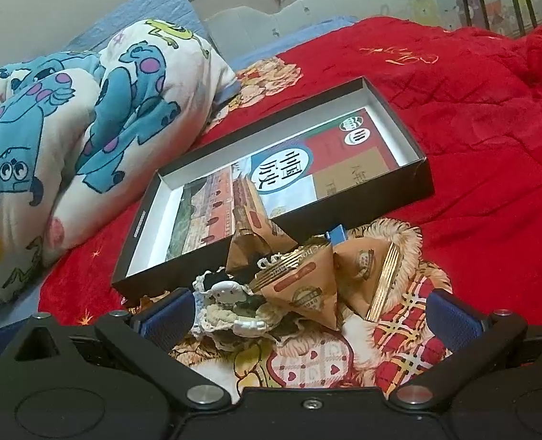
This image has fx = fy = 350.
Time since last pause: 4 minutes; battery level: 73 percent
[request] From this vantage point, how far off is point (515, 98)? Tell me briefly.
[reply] Looks like 29.8cm.
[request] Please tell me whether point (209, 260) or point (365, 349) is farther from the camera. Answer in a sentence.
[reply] That's point (209, 260).
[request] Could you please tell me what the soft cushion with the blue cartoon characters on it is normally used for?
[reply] Resting one's head or back.
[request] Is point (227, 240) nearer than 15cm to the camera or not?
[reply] no
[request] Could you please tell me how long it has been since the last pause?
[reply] It has been 4 minutes since the last pause.
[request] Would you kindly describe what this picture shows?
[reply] A robot gripper is facing a black-edged tray-like box with a colourful printed inside, with crumpled brown and white items in front of it, on a red bedspread beside a pillow with blue cartoon characters.
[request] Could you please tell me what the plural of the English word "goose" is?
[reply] The plural of "goose" is "geese".
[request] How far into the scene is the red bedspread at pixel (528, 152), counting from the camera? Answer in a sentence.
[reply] The red bedspread at pixel (528, 152) sits about 23.7cm away.
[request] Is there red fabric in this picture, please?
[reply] Yes, there is red fabric in the picture.
